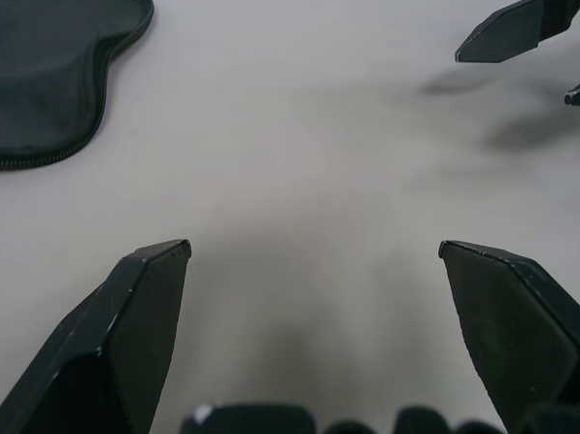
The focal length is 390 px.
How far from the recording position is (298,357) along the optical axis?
0.416 ft

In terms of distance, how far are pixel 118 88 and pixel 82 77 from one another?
1.9cm

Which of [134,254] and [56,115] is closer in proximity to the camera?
[134,254]

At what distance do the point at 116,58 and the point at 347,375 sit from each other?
0.750 ft

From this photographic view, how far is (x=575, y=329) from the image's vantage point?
61mm

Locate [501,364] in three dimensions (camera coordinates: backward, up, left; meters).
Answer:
(-0.076, -0.029, -0.041)

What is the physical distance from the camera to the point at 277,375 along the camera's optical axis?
122mm

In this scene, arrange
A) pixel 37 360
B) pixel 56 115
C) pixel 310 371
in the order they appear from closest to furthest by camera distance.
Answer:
1. pixel 37 360
2. pixel 310 371
3. pixel 56 115

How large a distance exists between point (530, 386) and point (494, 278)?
0.067ft

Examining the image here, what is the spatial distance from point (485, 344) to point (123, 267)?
7.6 centimetres

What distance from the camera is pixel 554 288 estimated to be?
0.07m

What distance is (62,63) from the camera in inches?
8.51

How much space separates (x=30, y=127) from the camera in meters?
0.19

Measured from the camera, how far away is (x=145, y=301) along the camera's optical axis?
7.0 cm

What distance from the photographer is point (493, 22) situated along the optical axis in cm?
20.1

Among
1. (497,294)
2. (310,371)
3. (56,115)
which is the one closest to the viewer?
(497,294)

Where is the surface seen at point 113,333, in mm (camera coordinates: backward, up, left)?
(-60, -18, 28)

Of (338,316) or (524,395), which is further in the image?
(338,316)

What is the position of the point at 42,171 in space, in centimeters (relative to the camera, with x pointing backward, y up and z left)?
(-17.5, 2.1, 11.4)

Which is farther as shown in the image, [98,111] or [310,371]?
[98,111]

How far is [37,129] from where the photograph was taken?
18.6 cm

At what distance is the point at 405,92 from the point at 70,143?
0.19m
